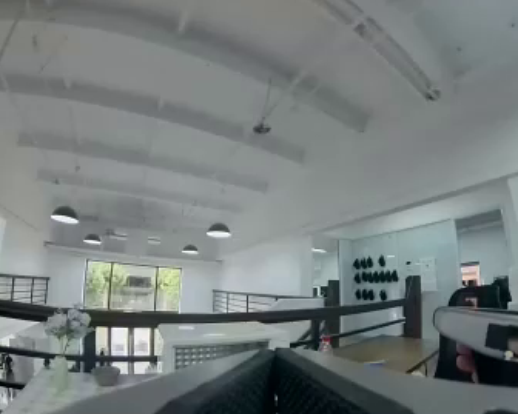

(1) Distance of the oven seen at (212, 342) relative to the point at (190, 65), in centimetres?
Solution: 295cm
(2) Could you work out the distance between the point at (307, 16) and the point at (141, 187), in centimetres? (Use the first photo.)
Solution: 450cm
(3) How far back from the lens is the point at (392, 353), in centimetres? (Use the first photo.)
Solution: 121cm
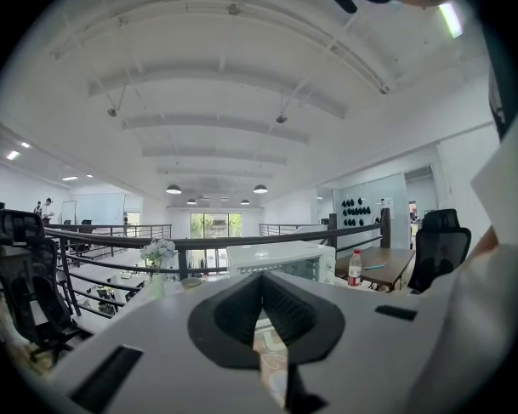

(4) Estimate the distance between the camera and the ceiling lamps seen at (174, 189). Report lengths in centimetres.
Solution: 349cm
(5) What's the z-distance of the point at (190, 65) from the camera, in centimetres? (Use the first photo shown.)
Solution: 255cm
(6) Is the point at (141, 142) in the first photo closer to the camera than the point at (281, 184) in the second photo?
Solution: yes
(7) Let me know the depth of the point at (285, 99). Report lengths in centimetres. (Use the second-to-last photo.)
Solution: 297cm
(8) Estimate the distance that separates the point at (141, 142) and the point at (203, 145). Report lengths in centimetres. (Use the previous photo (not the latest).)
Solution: 110cm
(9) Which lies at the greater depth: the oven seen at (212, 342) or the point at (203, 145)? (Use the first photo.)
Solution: the point at (203, 145)
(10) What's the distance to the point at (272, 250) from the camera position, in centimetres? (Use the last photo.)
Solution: 54cm
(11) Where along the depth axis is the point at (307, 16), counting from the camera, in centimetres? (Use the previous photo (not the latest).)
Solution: 191cm
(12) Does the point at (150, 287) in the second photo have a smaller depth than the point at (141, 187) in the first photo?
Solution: yes
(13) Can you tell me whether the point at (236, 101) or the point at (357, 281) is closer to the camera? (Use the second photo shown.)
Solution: the point at (357, 281)
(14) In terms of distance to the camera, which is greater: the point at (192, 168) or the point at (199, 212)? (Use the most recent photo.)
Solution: the point at (199, 212)
